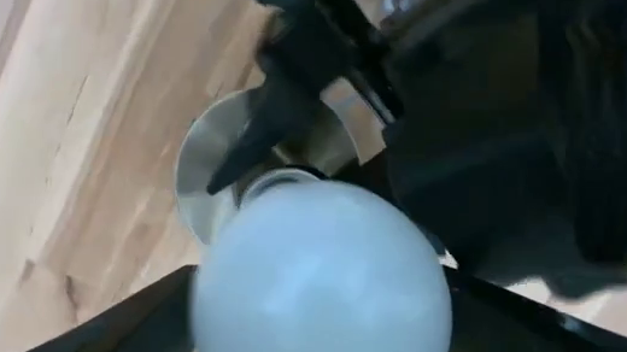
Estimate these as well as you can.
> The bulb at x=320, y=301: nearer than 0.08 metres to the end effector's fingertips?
yes
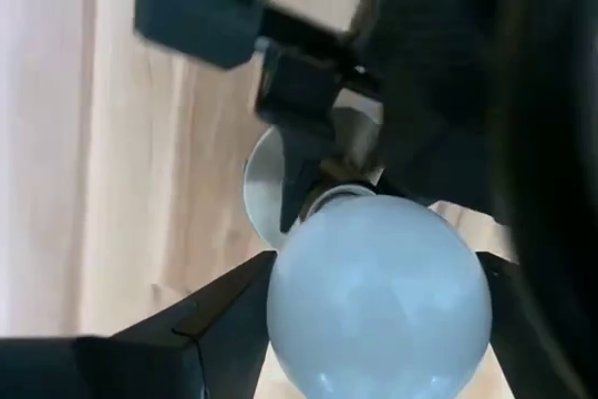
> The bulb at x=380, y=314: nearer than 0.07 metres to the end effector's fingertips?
yes
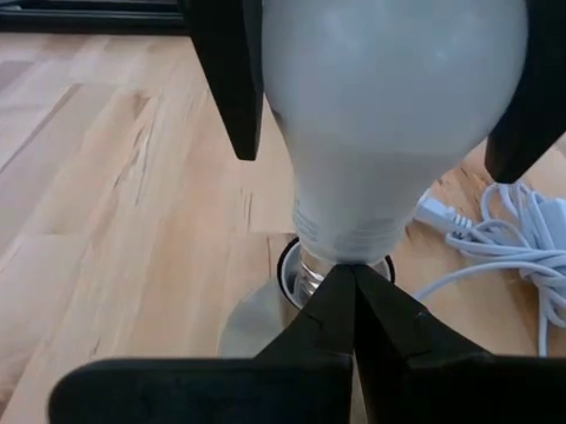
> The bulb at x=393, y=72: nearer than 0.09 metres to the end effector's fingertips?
yes
